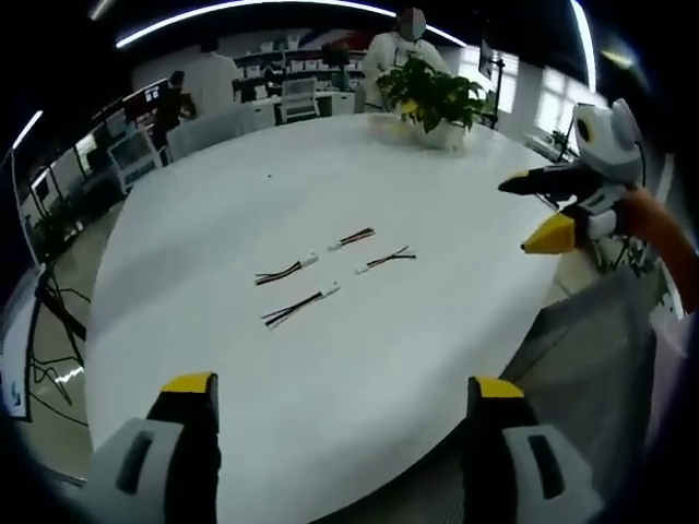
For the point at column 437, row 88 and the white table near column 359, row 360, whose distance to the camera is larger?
the point at column 437, row 88
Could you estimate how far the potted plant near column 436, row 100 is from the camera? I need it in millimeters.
546 mm
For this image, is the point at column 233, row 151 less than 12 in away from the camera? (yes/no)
no
